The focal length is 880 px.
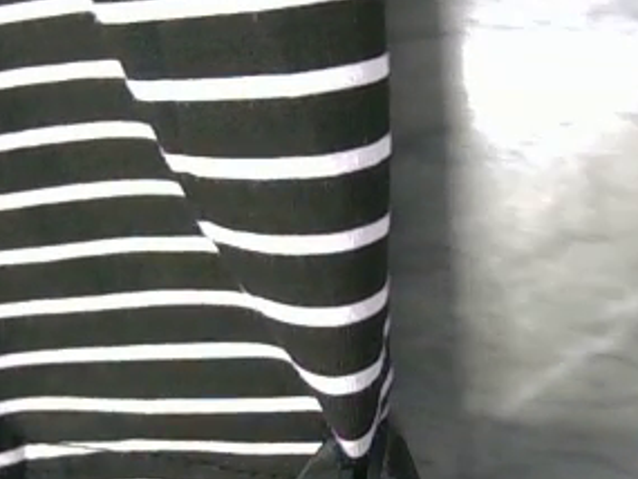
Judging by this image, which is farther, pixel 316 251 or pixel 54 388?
pixel 54 388

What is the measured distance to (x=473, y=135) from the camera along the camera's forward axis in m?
0.12

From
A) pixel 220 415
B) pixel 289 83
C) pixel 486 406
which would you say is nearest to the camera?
pixel 289 83

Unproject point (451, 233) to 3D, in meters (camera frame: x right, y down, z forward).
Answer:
(0.019, -0.001, 0.124)

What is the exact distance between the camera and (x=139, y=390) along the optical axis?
6.30 inches

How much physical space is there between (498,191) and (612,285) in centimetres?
2.0

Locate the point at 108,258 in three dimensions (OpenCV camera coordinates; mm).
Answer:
(-35, 4, 152)

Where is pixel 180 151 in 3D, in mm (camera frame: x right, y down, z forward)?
(-18, -12, 123)

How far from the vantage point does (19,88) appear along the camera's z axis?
14.8 cm

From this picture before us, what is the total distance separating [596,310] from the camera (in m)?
0.12

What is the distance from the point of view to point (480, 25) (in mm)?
110

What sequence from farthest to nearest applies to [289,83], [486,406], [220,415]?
[220,415] > [486,406] > [289,83]

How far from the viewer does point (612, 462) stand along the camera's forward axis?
12.3 cm

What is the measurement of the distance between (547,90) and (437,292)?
1.37 inches

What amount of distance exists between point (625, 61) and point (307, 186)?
0.136ft

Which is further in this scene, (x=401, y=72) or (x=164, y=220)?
(x=164, y=220)

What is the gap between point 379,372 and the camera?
5.00 inches

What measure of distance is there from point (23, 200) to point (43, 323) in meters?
0.02

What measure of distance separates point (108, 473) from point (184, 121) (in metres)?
0.09

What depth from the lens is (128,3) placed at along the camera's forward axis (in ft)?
0.39

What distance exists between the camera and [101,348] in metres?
0.16

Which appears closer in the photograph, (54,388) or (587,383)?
(587,383)

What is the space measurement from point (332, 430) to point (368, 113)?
48mm
